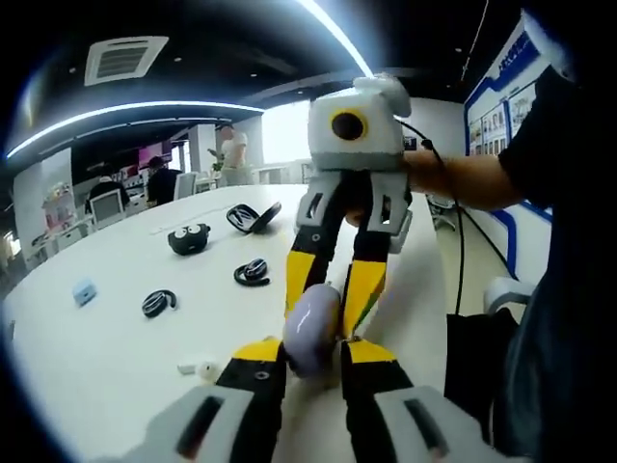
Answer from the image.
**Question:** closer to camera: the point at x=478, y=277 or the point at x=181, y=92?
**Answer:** point at x=478, y=277

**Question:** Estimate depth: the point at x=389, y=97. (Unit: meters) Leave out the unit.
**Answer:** 0.116

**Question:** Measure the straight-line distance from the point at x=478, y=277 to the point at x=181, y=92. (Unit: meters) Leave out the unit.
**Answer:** 5.221

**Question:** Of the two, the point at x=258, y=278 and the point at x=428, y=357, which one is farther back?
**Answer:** point at x=258, y=278

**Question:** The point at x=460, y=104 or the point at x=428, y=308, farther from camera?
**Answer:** point at x=460, y=104

